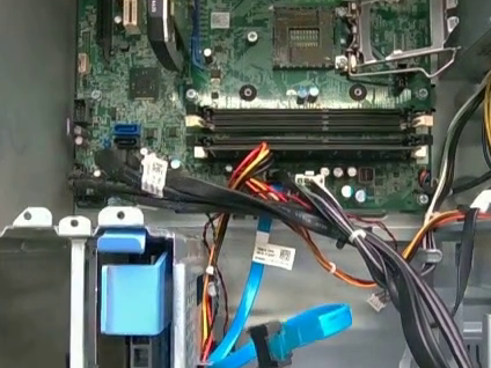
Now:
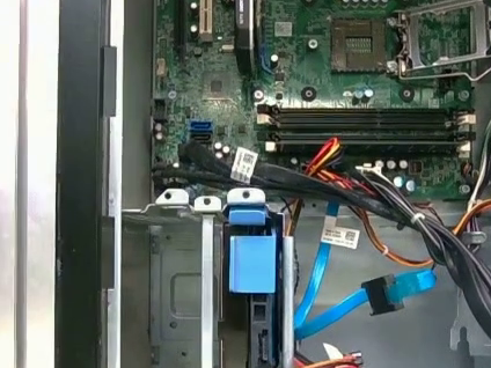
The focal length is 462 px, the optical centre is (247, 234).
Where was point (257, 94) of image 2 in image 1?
[190, 93]
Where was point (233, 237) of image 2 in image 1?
[106, 267]
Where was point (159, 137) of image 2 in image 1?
[78, 141]
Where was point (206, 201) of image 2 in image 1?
[74, 223]
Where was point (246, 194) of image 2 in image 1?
[120, 215]
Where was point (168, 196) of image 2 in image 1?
[28, 216]
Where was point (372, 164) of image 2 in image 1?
[315, 172]
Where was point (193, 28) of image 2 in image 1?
[117, 19]
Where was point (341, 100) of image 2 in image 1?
[284, 99]
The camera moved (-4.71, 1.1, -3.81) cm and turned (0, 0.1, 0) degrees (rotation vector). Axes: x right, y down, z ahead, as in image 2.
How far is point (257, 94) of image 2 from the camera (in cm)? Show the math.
Same point in image 1: (190, 93)
Lens distortion: small
Without the rotation = (190, 93) rotated by (0, -0.1, 0) degrees = (189, 93)
Shift in x = 189 - 257 = -68 px
Pixels from centre = 189 - 247 = -58 px
Depth = (focal length * move right - pixels from centre * move ahead) / shift = (462 * (-4.71) - (-58) * (-3.81)) / (-68) = (-2176.02 - 220.98) / (-68) = -2397 / (-68) = 35.2 cm
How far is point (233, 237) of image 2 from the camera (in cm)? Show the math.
Same point in image 1: (106, 267)
Lens distortion: small
Without the rotation = (106, 267) rotated by (0, -0.1, 0) degrees = (105, 267)
Shift in x = 105 - 233 = -128 px
Pixels from centre = 105 - 247 = -142 px
Depth = (focal length * move right - pixels from centre * move ahead) / shift = (462 * (-4.71) - (-142) * (-3.81)) / (-128) = (-2176.02 - 541.02) / (-128) = -2717.04 / (-128) = 21.2 cm
